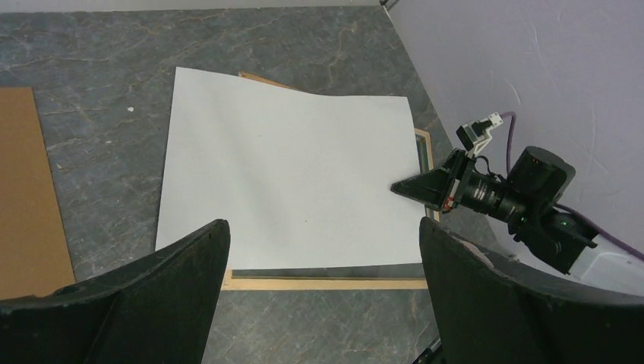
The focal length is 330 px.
### If you want to line up with the plain brown backing board at (36, 272), is it a left or a right move?
A. left B. right
A

### What's the distance to the plain brown backing board at (36, 272) from the camera position?
A. 16.0cm B. 34.6cm C. 161.8cm D. 74.8cm
B

